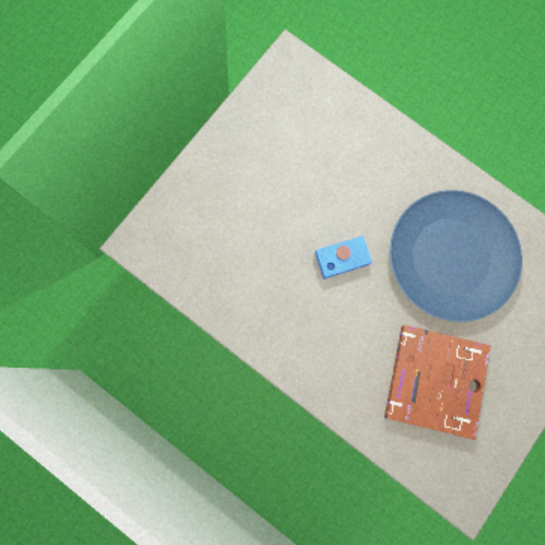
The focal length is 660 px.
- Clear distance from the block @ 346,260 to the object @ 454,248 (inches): 1.2 inches
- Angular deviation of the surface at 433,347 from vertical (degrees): 90 degrees
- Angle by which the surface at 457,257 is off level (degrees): 0 degrees
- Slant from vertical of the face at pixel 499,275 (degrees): 65 degrees
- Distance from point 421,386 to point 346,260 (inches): 9.7 inches
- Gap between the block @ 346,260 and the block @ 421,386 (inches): 4.7 inches
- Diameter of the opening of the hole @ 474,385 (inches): 0.8 inches
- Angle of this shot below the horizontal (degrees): 81 degrees
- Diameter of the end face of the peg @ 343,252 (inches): 1.0 inches
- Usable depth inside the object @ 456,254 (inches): 1.0 inches
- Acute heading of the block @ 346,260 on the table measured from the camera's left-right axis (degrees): 18 degrees
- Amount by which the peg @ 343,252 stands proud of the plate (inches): 0.3 inches
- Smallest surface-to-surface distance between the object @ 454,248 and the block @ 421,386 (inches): 0.9 inches
